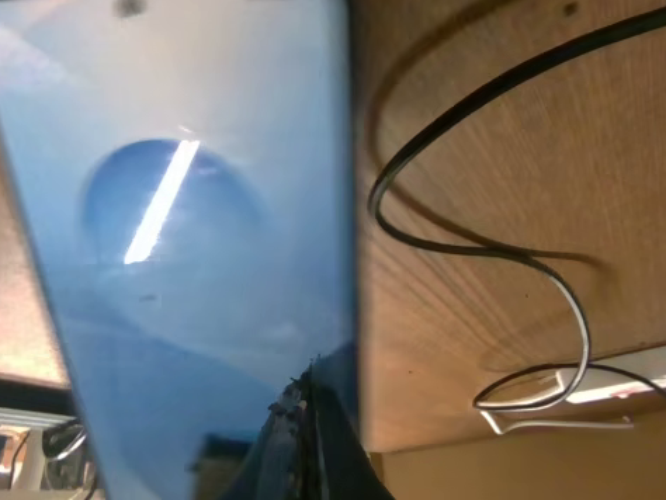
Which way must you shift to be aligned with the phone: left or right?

That's left.

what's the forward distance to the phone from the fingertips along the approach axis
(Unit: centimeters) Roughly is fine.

Still 7 cm.

